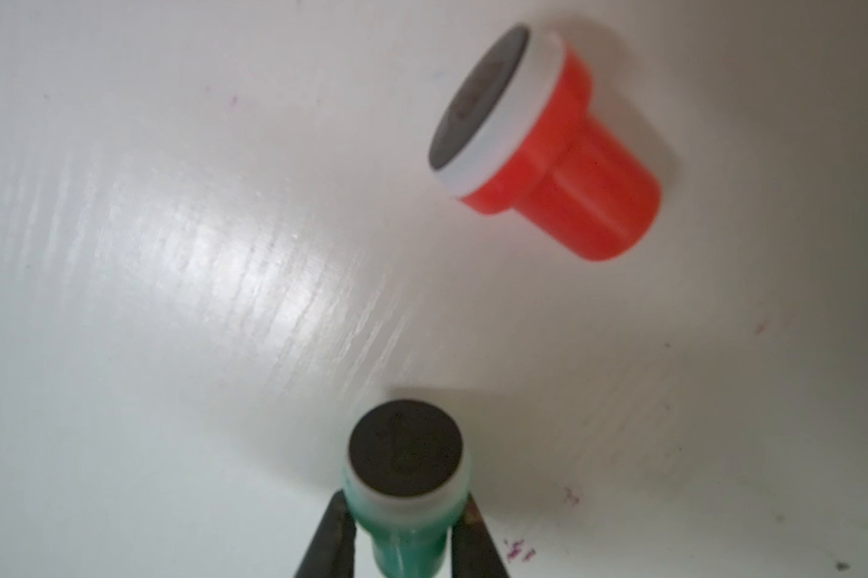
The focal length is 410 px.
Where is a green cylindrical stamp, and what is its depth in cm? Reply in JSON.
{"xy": [387, 457], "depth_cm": 8.9}
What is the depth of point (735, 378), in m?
0.094
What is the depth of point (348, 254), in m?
0.087
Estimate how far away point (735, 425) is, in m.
0.098
